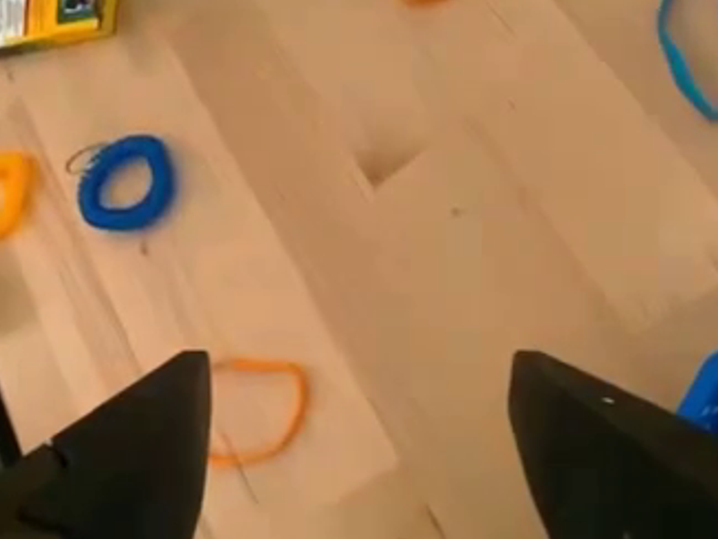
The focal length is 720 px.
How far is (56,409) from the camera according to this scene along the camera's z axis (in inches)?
13.99

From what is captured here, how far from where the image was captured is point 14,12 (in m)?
0.376

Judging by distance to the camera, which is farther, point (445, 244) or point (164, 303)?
point (164, 303)

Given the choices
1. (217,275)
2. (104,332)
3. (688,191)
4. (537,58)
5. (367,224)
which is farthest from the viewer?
(104,332)

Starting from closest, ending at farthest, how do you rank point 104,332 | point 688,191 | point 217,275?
point 688,191
point 217,275
point 104,332

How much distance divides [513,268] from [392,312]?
0.050 metres

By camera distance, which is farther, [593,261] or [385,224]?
[385,224]

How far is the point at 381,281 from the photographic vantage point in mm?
288

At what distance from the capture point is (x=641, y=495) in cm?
7.6

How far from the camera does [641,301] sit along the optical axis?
249 millimetres

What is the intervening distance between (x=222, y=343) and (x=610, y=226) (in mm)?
167

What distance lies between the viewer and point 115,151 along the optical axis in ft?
1.131

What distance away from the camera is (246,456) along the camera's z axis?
1.006 feet

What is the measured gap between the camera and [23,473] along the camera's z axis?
0.064 m

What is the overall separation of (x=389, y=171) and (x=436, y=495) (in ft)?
0.415

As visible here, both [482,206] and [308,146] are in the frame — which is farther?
[308,146]

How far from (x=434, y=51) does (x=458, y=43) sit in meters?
0.010

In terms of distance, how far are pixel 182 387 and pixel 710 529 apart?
5.8 cm

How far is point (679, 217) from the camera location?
247 millimetres

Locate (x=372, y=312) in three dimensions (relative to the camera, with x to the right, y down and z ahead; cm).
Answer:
(0.5, 1.7, 28.9)

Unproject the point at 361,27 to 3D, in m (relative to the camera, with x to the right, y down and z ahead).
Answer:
(0.000, -0.101, 0.301)

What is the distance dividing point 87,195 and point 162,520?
302mm

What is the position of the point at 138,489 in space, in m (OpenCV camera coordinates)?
(-0.022, 0.022, 0.069)
